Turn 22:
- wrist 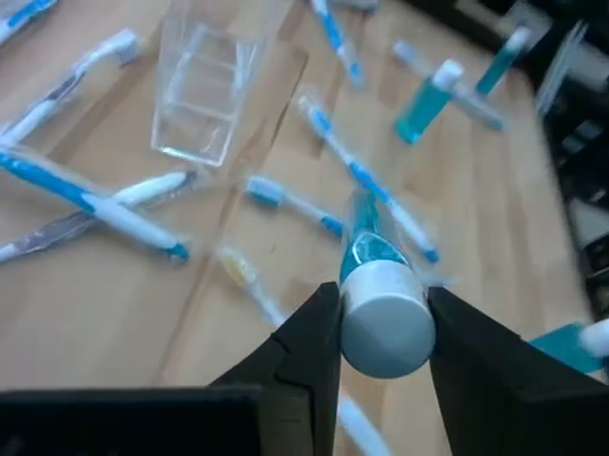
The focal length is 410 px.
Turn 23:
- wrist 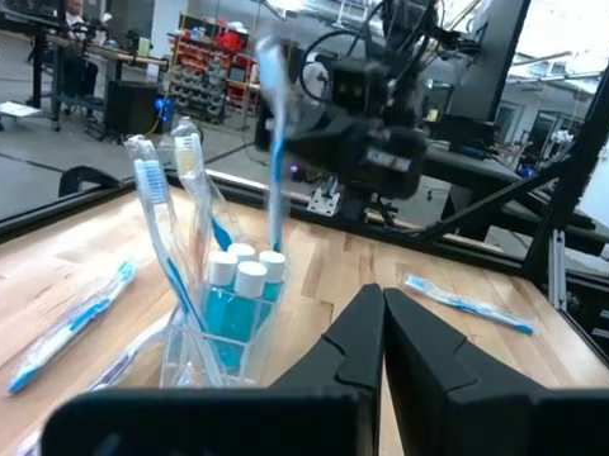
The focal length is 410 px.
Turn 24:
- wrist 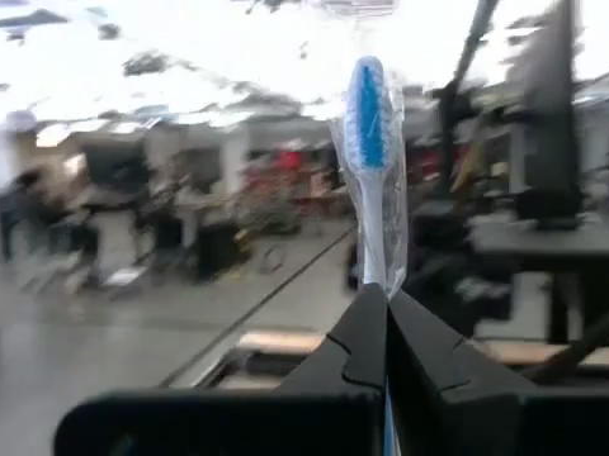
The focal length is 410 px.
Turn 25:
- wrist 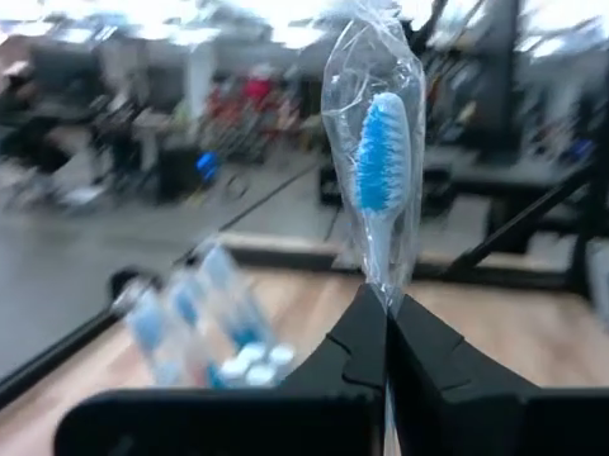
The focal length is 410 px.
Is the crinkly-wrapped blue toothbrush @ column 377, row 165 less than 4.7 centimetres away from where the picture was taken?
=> No
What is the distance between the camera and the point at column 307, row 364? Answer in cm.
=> 6.6 centimetres
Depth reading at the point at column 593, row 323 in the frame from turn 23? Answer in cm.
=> 68.1 centimetres
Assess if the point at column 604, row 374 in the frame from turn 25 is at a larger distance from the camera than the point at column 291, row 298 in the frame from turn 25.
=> No
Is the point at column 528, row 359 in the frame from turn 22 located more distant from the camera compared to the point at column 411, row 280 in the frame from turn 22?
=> No
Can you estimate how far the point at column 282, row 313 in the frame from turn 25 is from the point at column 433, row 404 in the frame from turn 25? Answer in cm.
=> 55.5 centimetres
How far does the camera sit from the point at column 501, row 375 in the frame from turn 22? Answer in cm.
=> 6.0 centimetres
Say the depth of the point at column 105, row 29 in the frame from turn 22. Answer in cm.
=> 33.0 centimetres
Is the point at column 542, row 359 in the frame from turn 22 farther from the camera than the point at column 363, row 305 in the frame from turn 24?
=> No
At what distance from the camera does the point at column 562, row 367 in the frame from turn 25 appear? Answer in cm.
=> 47.2 centimetres
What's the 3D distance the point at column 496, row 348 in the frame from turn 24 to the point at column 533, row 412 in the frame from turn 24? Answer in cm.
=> 75.7 centimetres
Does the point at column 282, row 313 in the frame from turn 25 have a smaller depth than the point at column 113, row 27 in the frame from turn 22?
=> No
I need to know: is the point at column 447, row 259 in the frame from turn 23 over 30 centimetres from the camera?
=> Yes
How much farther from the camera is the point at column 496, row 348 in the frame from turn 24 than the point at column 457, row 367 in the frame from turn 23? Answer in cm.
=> 62.9 centimetres
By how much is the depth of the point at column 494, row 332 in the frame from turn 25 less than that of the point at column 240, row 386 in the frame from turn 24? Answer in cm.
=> 14.0 centimetres
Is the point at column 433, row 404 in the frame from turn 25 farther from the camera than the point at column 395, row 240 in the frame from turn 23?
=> No
